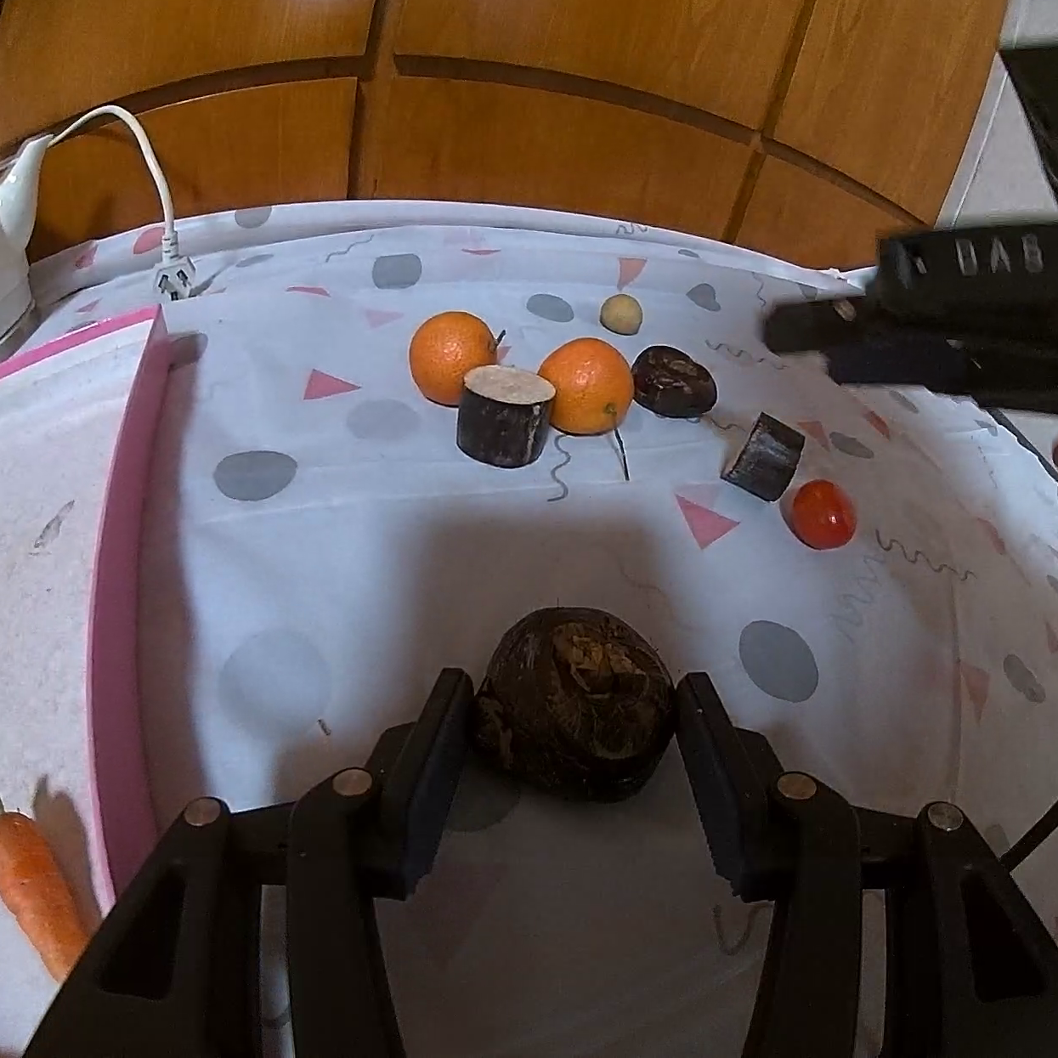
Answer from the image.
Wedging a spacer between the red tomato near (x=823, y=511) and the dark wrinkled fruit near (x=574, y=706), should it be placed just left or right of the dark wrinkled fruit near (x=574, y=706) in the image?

right

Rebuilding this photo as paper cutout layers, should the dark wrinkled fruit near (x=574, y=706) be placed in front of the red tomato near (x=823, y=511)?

yes

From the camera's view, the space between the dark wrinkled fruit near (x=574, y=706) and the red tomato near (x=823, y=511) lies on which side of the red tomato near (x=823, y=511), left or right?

left

